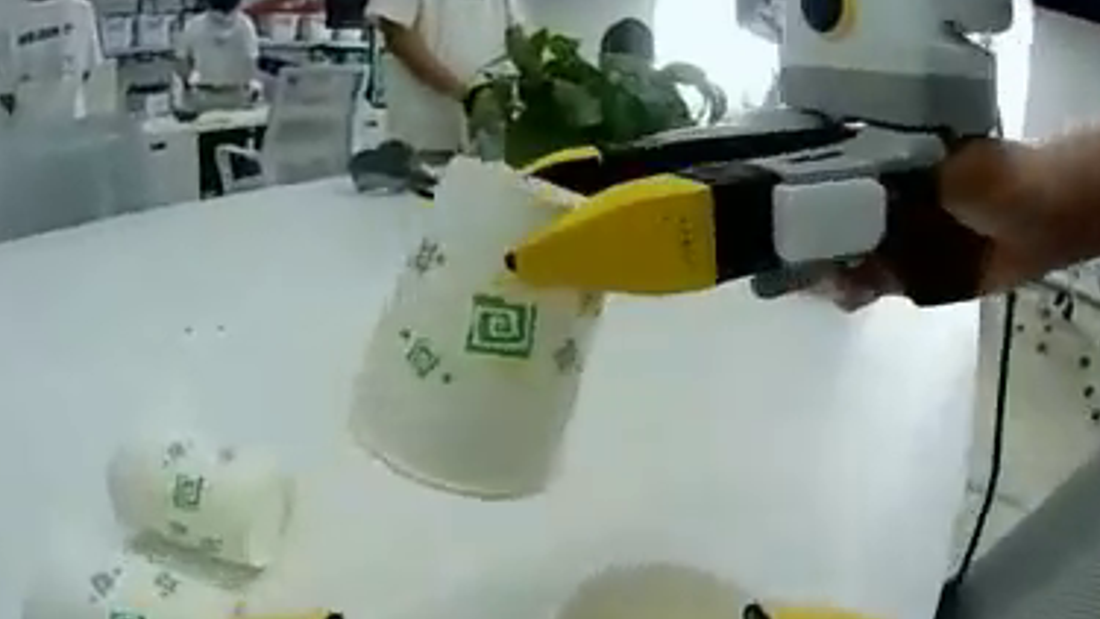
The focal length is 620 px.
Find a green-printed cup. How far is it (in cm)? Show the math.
Pixel: (470, 353)
Edge pixels: (434, 485), (534, 184)
Span in the image = sqrt((534 - 434)^2 + (485 - 184)^2) = 317 px
Physical span: about 8.5 cm
Depth = focal length * physical span / span in the image = 620 * 8.5 / 317 = 16.6 cm
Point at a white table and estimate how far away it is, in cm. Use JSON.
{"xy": [30, 353], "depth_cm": 44.3}
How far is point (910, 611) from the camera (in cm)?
28.0
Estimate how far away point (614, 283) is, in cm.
15.0
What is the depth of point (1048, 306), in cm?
343.2
